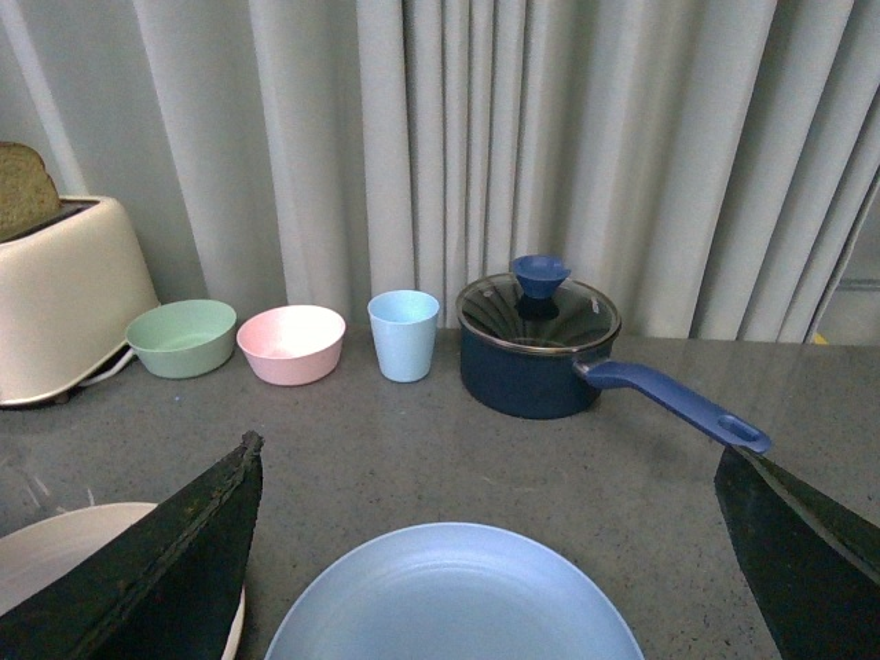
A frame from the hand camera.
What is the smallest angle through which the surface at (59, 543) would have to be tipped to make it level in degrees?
35
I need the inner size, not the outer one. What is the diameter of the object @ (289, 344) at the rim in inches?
4
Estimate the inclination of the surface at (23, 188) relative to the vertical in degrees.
5
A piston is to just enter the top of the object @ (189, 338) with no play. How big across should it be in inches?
4
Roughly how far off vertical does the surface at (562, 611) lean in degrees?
63
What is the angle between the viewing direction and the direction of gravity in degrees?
61
